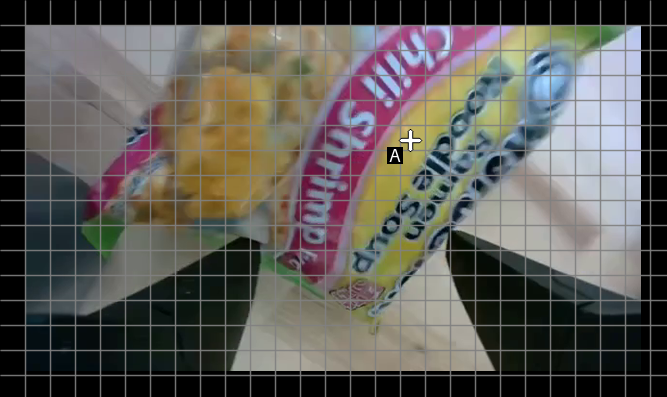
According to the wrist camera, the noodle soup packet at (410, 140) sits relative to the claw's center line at 4.2 centimetres up.
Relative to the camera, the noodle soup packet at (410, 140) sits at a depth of 7.4 centimetres.
